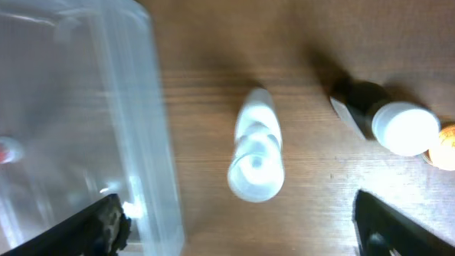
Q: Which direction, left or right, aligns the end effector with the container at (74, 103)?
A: From what I can see, left.
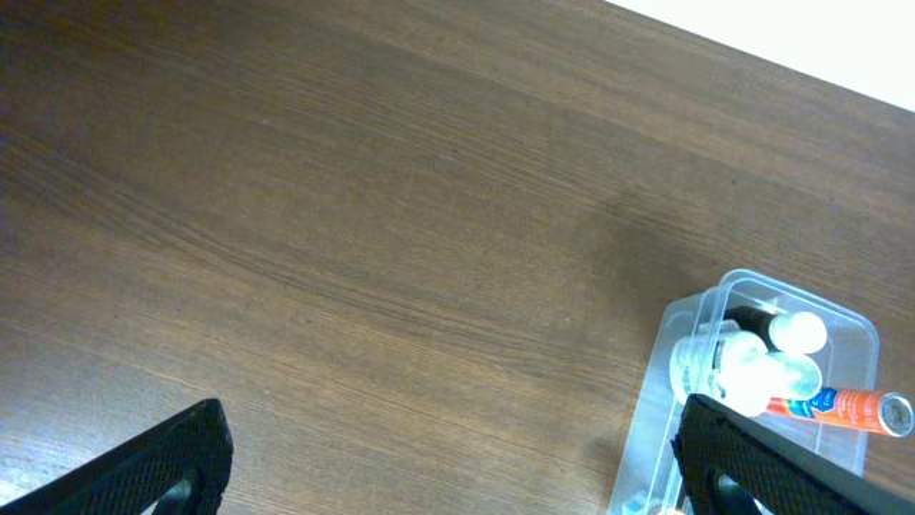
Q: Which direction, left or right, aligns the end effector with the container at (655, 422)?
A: From what I can see, right.
